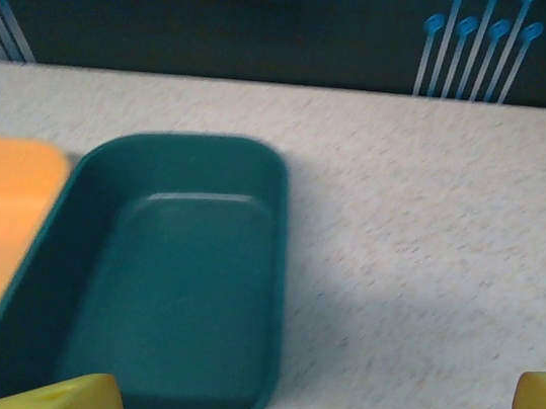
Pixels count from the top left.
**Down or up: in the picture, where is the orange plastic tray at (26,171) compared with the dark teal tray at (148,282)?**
up

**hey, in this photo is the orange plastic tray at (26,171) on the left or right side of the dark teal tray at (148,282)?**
left

